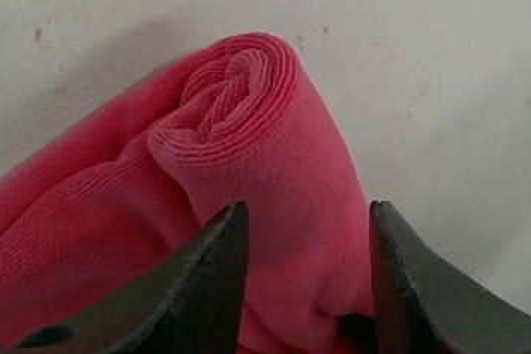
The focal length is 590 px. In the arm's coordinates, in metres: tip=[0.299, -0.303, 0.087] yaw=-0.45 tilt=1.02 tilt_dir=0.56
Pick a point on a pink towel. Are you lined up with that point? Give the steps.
Pink towel: pixel (231, 123)
Spot straight below the gripper: (257, 196)
Offset right in the image ~ -0.007 m
Offset up in the image ~ 0.021 m
Image right, in the arm's axes = (cos(yaw), sin(yaw)) = (cos(-0.45), sin(-0.45)) = (0.900, -0.435)
Image up, in the arm's axes = (-sin(yaw), cos(yaw)) = (0.435, 0.900)
Move = offset right * image right + offset up * image up = -0.007 * (0.900, -0.435) + 0.021 * (0.435, 0.900) = (0.003, 0.022) m
New position = tip + move = (0.299, -0.303) + (0.003, 0.022) = (0.302, -0.281) m
Distance to move = sqrt(0.003**2 + 0.022**2) = 0.022 m
Lined up (within 0.02 m)? 0.022 >= 0.02, so no
